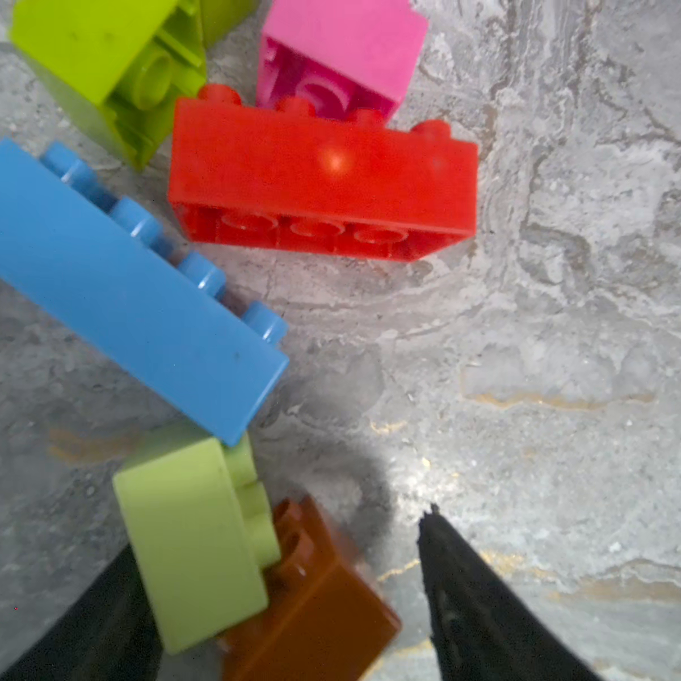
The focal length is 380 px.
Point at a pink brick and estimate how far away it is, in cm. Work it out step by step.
Pixel: (340, 50)
Edges: (260, 59), (417, 59)
Apparent size = 417 - 260 = 157 px
Real size ≈ 3.3 cm
Depth = focal length × real size / apparent size = 380 × 3.3 / 157 = 8.0 cm
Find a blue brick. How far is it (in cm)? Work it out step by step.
Pixel: (79, 251)
Edges: (80, 336), (160, 228)
Apparent size = √((160 - 80)² + (336 - 228)²) = 134 px
Real size ≈ 2.4 cm
Depth = focal length × real size / apparent size = 380 × 2.4 / 134 = 6.8 cm
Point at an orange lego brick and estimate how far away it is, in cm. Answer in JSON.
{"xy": [325, 627], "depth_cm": 7.3}
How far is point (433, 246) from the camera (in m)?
0.095
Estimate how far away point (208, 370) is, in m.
0.072
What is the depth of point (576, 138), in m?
0.123
